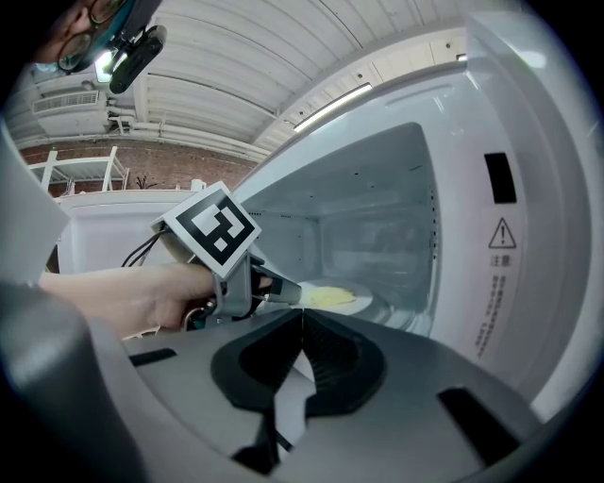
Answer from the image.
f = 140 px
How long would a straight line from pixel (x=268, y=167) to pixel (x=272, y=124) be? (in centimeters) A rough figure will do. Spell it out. Two hundred sixteen centimetres
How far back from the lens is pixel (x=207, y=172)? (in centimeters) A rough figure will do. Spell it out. One hundred eighty-five centimetres
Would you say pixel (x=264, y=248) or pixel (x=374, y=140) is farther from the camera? Pixel (x=264, y=248)
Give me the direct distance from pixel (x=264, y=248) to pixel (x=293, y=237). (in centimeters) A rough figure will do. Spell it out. Eight centimetres
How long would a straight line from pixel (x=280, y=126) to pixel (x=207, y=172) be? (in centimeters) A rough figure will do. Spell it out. One hundred thirty-five centimetres
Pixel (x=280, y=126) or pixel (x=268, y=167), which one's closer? Pixel (x=268, y=167)
